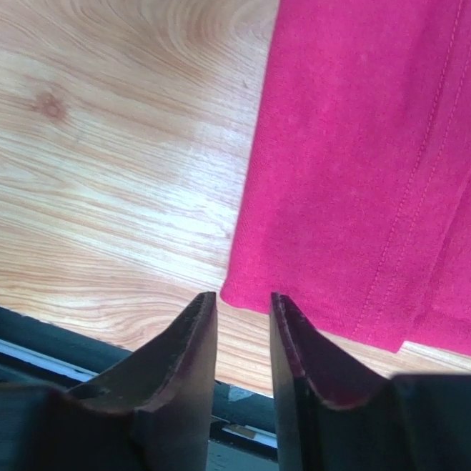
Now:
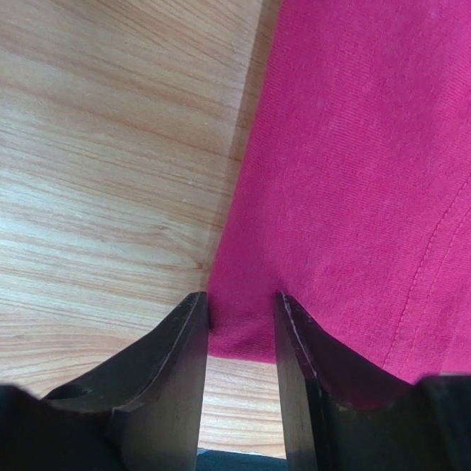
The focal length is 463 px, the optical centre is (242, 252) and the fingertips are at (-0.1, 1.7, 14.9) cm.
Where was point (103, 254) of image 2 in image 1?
[164, 223]
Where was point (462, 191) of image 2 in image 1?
[410, 185]
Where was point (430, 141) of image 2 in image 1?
[378, 144]
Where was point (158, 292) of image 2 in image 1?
[200, 253]
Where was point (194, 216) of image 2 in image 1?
[223, 199]
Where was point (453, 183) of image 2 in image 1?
[401, 178]
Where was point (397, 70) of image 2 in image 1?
[344, 94]
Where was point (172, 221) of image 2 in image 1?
[209, 202]
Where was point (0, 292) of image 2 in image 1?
[102, 245]
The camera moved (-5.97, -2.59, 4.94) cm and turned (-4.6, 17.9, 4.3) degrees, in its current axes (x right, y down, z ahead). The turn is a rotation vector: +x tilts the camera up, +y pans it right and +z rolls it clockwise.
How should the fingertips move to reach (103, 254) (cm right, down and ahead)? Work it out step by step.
In image 1: (164, 223)
Lens distortion: small
Corrected for the turn = (164, 223) rotated by (4.6, -17.9, -4.3) degrees = (-4, 192)
Shift in x = -4 - 103 = -107 px
Pixels from centre = -4 - 242 = -246 px
Depth = (focal length * move right - pixels from centre * move ahead) / shift = (463 * (-5.97) - (-246) * 4.94) / (-107) = (-2764.11 - (-1215.24)) / (-107) = -1548.87 / (-107) = 14.5 cm
Right of the camera = (x - centre x) * depth / focal length = (103 - 242) * 14.5 / 463 = -4.4 cm
Down from the camera = (y - centre y) * depth / focal length = (254 - 252) * 14.5 / 463 = 0.1 cm
Offset = (right, down, depth) - fingertips = (-4.4, 0.1, 14.5) - (-0.1, 1.7, 14.9) = (-4.3, -1.6, -0.4) cm
Would the fingertips close on that exact spot? maybe
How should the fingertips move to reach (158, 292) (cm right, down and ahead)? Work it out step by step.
In image 1: (200, 253)
Lens distortion: small
Corrected for the turn = (200, 253) rotated by (4.6, -17.9, -4.3) degrees = (43, 223)
Shift in x = 43 - 158 = -115 px
Pixels from centre = 43 - 242 = -199 px
Depth = (focal length * move right - pixels from centre * move ahead) / shift = (463 * (-5.97) - (-199) * 4.94) / (-115) = (-2764.11 - (-983.06)) / (-115) = -1781.05 / (-115) = 15.5 cm
Right of the camera = (x - centre x) * depth / focal length = (158 - 242) * 15.5 / 463 = -2.8 cm
Down from the camera = (y - centre y) * depth / focal length = (292 - 252) * 15.5 / 463 = 1.3 cm
Offset = (right, down, depth) - fingertips = (-2.8, 1.3, 15.5) - (-0.1, 1.7, 14.9) = (-2.7, -0.4, 0.6) cm
Would the fingertips close on that exact spot? maybe
